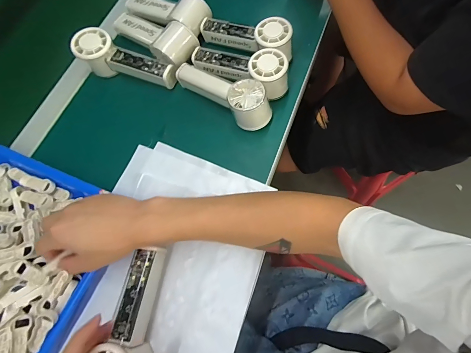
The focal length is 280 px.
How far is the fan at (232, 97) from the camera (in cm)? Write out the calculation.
Opposite edges: (181, 64), (267, 125)
Physical size ≈ 15.9 cm
Size in pixels = √((267 − 181)² + (125 − 64)²) = 105 px
Distance from the camera = focal length × physical size ÷ size in pixels = 280 × 15.9 ÷ 105 = 42.4 cm
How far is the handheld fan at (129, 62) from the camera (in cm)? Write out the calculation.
Opposite edges: (71, 37), (171, 89)
Physical size ≈ 17.8 cm
Size in pixels = √((171 − 71)² + (89 − 37)²) = 113 px
Distance from the camera = focal length × physical size ÷ size in pixels = 280 × 17.8 ÷ 113 = 44.1 cm
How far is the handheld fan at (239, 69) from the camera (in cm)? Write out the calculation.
Opposite edges: (191, 61), (288, 64)
Physical size ≈ 15.2 cm
Size in pixels = √((288 − 191)² + (64 − 61)²) = 97 px
Distance from the camera = focal length × physical size ÷ size in pixels = 280 × 15.2 ÷ 97 = 43.9 cm
